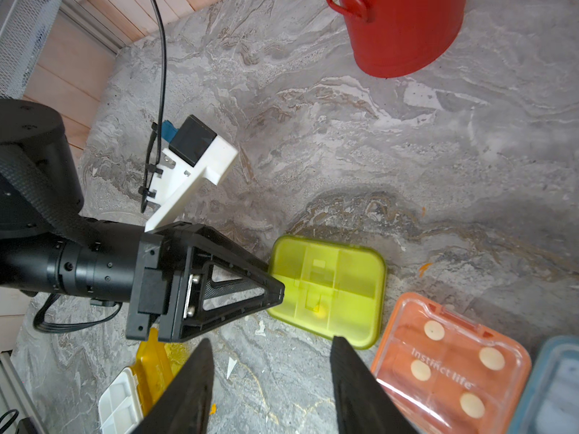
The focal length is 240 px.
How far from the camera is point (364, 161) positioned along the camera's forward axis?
0.229 meters

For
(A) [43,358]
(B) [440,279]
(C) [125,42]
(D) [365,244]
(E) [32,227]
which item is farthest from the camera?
(C) [125,42]

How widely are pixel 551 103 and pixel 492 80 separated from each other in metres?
0.040

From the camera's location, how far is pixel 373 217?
8.42 inches

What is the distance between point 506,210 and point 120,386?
41.3cm

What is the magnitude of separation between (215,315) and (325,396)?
113 millimetres

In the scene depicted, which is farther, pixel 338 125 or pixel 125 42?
pixel 125 42

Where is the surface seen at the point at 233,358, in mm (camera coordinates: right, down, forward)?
(-56, 132, 242)

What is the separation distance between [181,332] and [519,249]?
22.4 centimetres

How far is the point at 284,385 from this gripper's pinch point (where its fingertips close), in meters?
0.148

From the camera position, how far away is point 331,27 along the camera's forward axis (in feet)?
0.935

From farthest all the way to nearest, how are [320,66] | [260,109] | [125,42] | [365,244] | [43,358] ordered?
[125,42] → [43,358] → [260,109] → [320,66] → [365,244]

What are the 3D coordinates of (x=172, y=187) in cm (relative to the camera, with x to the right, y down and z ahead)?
(-8.8, -2.1, 17.7)

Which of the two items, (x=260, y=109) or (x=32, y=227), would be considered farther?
(x=260, y=109)

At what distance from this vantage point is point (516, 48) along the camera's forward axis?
7.72 inches

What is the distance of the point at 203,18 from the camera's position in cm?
42.9

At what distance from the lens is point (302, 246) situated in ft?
0.699

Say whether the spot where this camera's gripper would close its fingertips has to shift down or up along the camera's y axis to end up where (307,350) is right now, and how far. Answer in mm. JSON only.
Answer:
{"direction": "down", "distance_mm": 59}

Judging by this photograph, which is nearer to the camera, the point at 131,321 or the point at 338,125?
the point at 131,321

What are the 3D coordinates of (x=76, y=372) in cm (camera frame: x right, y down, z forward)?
(-32.8, 22.4, 35.6)

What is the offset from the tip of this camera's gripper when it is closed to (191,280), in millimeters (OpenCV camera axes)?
(-57, -12, 55)

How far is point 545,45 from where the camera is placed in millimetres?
188

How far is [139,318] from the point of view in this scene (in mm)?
141

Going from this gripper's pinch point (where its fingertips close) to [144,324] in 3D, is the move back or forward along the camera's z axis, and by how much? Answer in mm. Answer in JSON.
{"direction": "forward", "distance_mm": 46}

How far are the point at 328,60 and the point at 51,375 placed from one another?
618 mm

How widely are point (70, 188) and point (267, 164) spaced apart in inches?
7.13

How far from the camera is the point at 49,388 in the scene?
0.379 meters
